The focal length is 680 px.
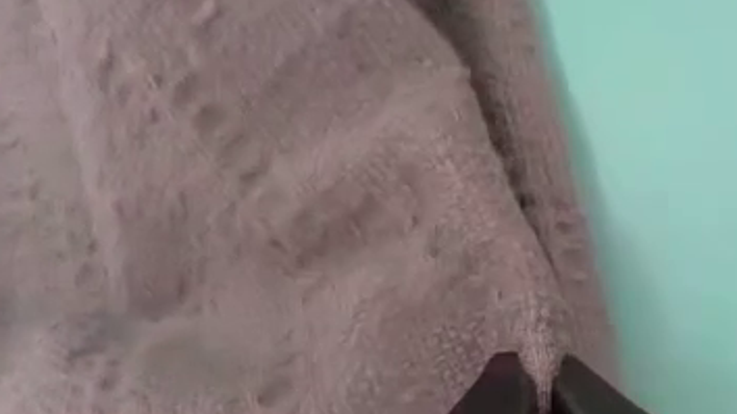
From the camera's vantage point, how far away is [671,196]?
0.13 meters

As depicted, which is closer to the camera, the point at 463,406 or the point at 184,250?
the point at 463,406

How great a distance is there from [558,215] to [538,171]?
0.01m

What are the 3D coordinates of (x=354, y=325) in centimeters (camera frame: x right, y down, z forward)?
(-0.2, 2.4, 13.8)

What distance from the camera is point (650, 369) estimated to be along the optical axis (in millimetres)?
128

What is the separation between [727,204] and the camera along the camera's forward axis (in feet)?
0.42

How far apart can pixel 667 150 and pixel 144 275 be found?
120 mm

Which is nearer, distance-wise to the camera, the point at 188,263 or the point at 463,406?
the point at 463,406

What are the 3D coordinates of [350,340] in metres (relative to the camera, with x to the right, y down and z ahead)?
(-0.003, 0.027, 0.137)

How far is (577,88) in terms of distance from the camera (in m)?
0.14

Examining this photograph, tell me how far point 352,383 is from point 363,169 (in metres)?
0.04

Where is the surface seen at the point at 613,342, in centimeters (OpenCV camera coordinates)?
(5.0, 2.7, 13.0)

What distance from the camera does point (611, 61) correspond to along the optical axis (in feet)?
0.47

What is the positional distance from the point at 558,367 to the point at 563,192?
0.05 metres

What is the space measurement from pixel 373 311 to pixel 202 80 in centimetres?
6.7

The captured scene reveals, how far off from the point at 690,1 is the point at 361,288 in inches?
3.64

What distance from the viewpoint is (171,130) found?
0.538 ft

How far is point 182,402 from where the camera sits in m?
0.14

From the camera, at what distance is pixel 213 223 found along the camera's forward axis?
0.16 metres

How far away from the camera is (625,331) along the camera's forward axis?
0.430 feet
